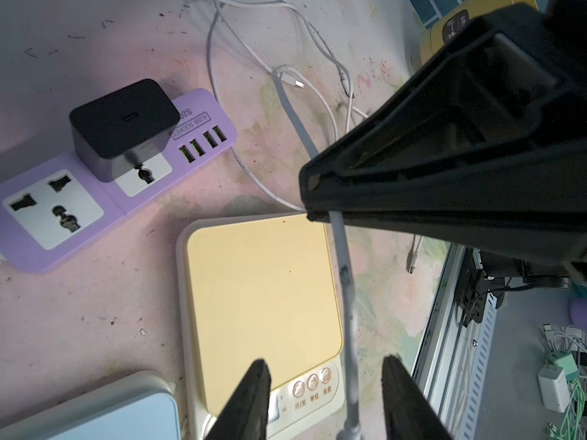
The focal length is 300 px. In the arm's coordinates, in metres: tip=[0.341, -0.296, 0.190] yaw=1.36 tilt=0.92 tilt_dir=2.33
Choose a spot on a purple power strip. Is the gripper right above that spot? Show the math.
Purple power strip: at (203, 116)
Where the gripper would land: (203, 315)
Gap right in the picture ≈ -0.013 m
Gap up in the picture ≈ 0.136 m
Picture right, in the arm's axes = (cos(yaw), sin(yaw)) = (cos(1.36), sin(1.36)) = (0.209, 0.978)
Picture up, in the arm's axes = (-sin(yaw), cos(yaw)) = (-0.978, 0.209)
Move = gap right · picture right + gap up · picture up = -0.013 · (0.209, 0.978) + 0.136 · (-0.978, 0.209) = (-0.136, 0.016) m
Target = tip + move = (0.341, -0.296) + (-0.136, 0.016) = (0.205, -0.280) m
Distance to move = √((-0.136)² + 0.016²) = 0.137 m
Lined up (within 0.02 m)? 0.137 ≥ 0.02, so no
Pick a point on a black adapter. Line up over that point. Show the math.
Black adapter: at (124, 126)
Where the gripper would land: (203, 315)
Gap right in the picture ≈ -0.062 m
Gap up in the picture ≈ 0.096 m
Picture right, in the arm's axes = (cos(yaw), sin(yaw)) = (cos(1.36), sin(1.36)) = (0.209, 0.978)
Picture up, in the arm's axes = (-sin(yaw), cos(yaw)) = (-0.978, 0.209)
Move = gap right · picture right + gap up · picture up = -0.062 · (0.209, 0.978) + 0.096 · (-0.978, 0.209) = (-0.107, -0.041) m
Target = tip + move = (0.341, -0.296) + (-0.107, -0.041) = (0.234, -0.337) m
Distance to move = √((-0.107)² + (-0.041)²) = 0.115 m
Already lined up (within 0.02 m)? 0.115 ≥ 0.02, so no
